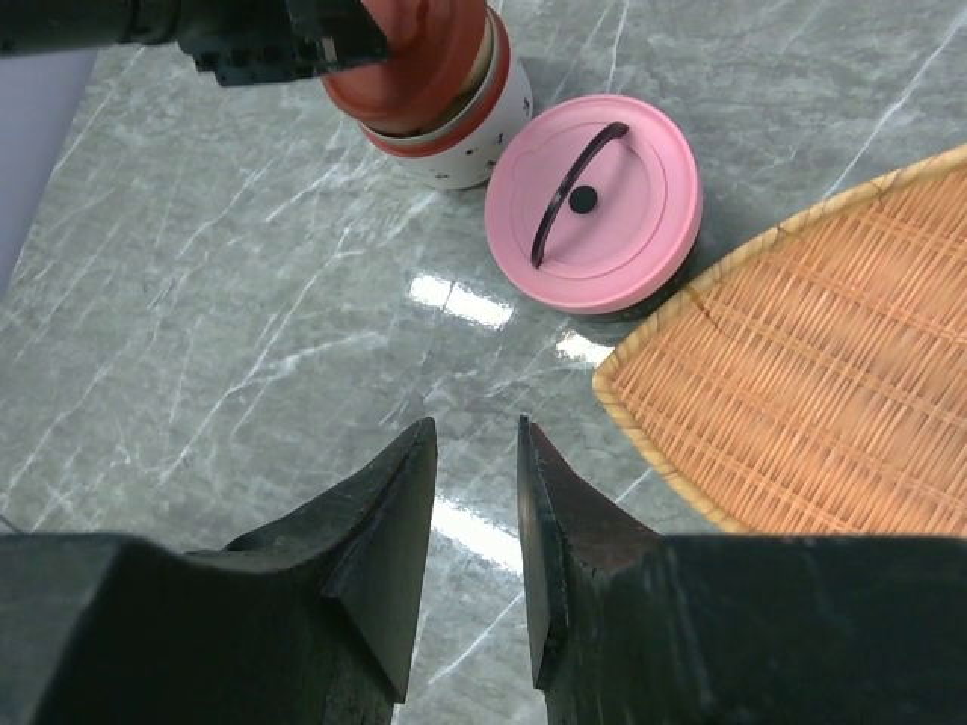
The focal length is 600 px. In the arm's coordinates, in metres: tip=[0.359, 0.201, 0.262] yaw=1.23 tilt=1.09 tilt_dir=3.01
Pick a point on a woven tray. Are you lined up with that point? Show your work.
Woven tray: at (790, 391)
Spot straight below the gripper: (633, 451)
Gap right in the image ≈ 0.092 m
Gap up in the image ≈ 0.033 m
Image right, in the arm's axes = (cos(yaw), sin(yaw)) = (cos(1.23), sin(1.23)) = (0.334, 0.942)
Image up, in the arm's axes = (-sin(yaw), cos(yaw)) = (-0.942, 0.334)
Move = gap right × image right + gap up × image up = 0.092 × (0.334, 0.942) + 0.033 × (-0.942, 0.334) = (0.000, 0.098) m
New position = tip + move = (0.359, 0.201) + (0.000, 0.098) = (0.359, 0.299) m
Distance to move = √(0.000² + 0.098²) = 0.098 m
Lined up (within 0.02 m)? 0.098 ≥ 0.02, so no
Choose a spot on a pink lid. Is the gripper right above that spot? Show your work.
Pink lid: at (623, 230)
Spot straight below the gripper: (633, 451)
Gap right in the image ≈ 0.012 m
Gap up in the image ≈ 0.117 m
Image right, in the arm's axes = (cos(yaw), sin(yaw)) = (cos(1.23), sin(1.23)) = (0.334, 0.942)
Image up, in the arm's axes = (-sin(yaw), cos(yaw)) = (-0.942, 0.334)
Move = gap right × image right + gap up × image up = 0.012 × (0.334, 0.942) + 0.117 × (-0.942, 0.334) = (-0.106, 0.050) m
New position = tip + move = (0.359, 0.201) + (-0.106, 0.050) = (0.253, 0.251) m
Distance to move = √((-0.106)² + 0.050²) = 0.117 m
Lined up (within 0.02 m)? 0.117 ≥ 0.02, so no
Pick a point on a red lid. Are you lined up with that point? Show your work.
Red lid: at (434, 37)
Spot straight below the gripper: (633, 451)
Gap right in the image ≈ -0.078 m
Gap up in the image ≈ 0.223 m
Image right, in the arm's axes = (cos(yaw), sin(yaw)) = (cos(1.23), sin(1.23)) = (0.334, 0.942)
Image up, in the arm's axes = (-sin(yaw), cos(yaw)) = (-0.942, 0.334)
Move = gap right × image right + gap up × image up = -0.078 × (0.334, 0.942) + 0.223 × (-0.942, 0.334) = (-0.236, 0.001) m
New position = tip + move = (0.359, 0.201) + (-0.236, 0.001) = (0.123, 0.202) m
Distance to move = √((-0.236)² + 0.001²) = 0.236 m
Lined up (within 0.02 m)? 0.236 ≥ 0.02, so no
